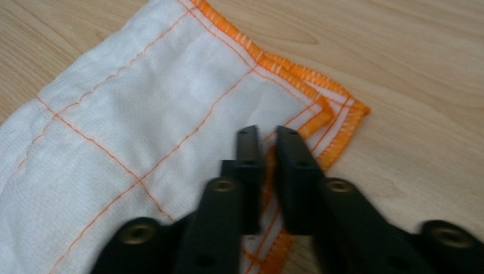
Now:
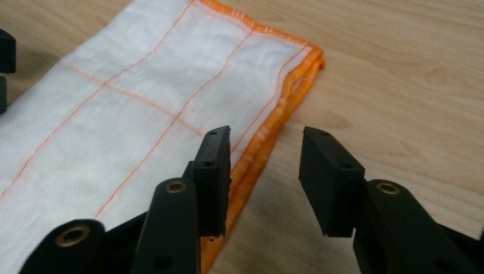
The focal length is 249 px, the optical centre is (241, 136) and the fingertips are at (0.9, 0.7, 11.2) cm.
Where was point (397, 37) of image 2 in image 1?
[463, 70]
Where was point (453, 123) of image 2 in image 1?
out of view
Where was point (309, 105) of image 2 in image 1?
[350, 163]
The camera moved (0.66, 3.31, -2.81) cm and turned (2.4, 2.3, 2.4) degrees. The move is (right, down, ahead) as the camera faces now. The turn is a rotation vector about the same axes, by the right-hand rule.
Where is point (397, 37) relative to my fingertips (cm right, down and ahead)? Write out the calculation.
Same point in image 1: (463, 70)
Lens distortion: small
With the camera's turn undone = (463, 70) rotated by (-2.4, -2.3, -2.4) degrees = (441, 74)
Disparity in x = 441 - 397 = 44 px
Pixels from centre = 441 - 241 = 200 px
Depth = (focal length · move right - pixels from centre · move ahead) / disparity = (249 · 0.66 - 200 · (-2.81)) / 44 = (164.34 - (-562)) / 44 = 726.34 / 44 = 16.5 cm
Right of the camera ≈ 10.5 cm
Down from the camera ≈ -6.7 cm
From the fingertips = (right, down, depth) - fingertips = (10.5, -6.7, 16.5) - (0.9, 0.7, 11.2) = (9.6, -7.4, 5.3) cm
Would closing now pinch that exact spot? no
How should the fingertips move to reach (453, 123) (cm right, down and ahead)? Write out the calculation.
Same point in image 1: out of view, so can't triangulate
Estimated depth ≈ 13.6 cm
Right of the camera = (x - centre x) · depth / focal length = (453 - 241) · 13.6 / 249 = 11.6 cm
Down from the camera = (y - centre y) · depth / focal length = (123 - 136) · 13.6 / 249 = -0.7 cm
From the fingertips = (right, down, depth) - fingertips = (11.6, -0.7, 13.6) - (0.9, 0.7, 11.2) = (10.7, -1.4, 2.4) cm
Would closing now pinch that exact spot? no
